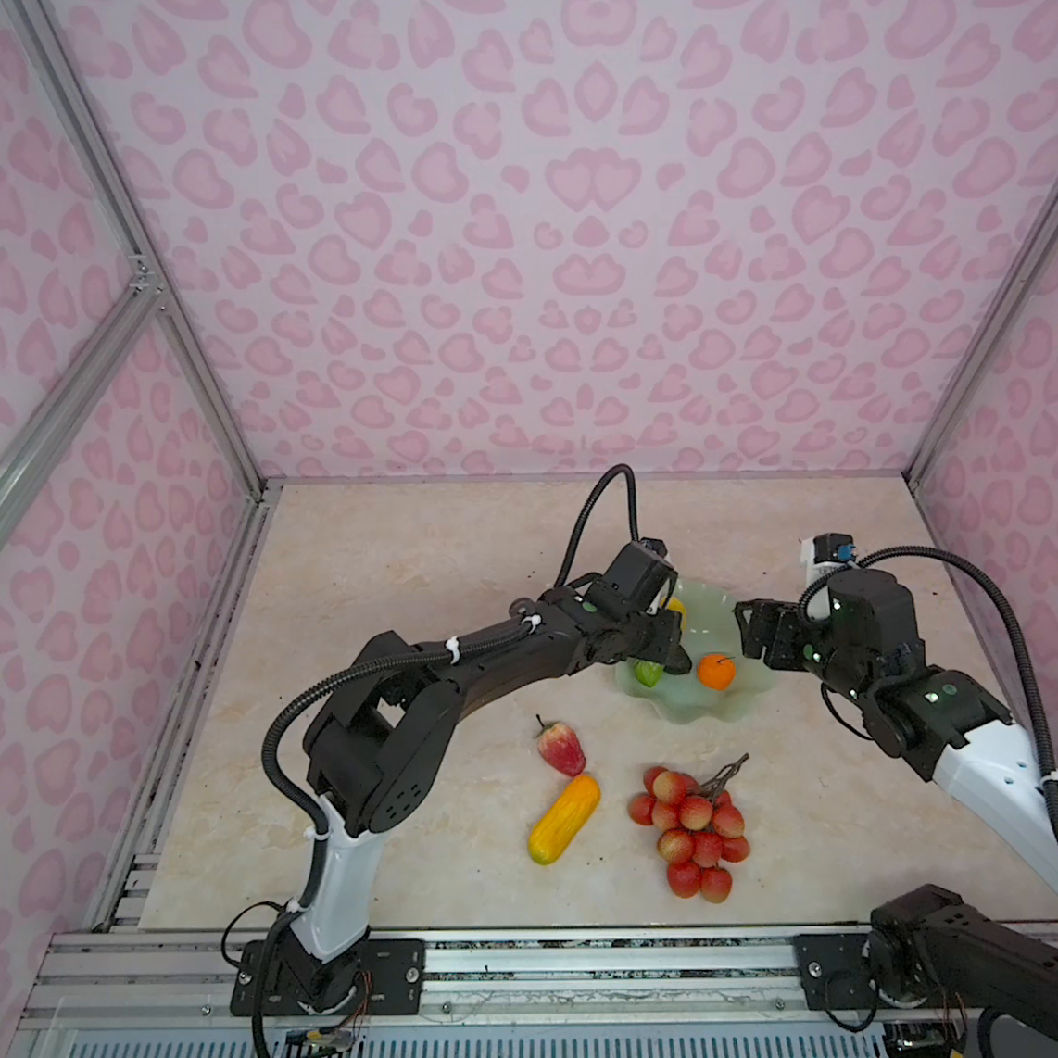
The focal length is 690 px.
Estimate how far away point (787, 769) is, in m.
0.901
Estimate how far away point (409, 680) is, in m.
0.552
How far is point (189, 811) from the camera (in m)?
0.871
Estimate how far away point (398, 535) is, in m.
1.169
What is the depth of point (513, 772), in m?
0.905
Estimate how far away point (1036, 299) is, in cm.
96.9
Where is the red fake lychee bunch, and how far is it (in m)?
(701, 831), 0.796 m
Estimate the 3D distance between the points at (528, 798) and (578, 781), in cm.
7.2
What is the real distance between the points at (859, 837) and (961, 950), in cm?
25.5
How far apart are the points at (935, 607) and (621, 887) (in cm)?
64.1
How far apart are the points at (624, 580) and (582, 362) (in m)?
0.487
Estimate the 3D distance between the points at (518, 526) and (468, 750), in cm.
40.5
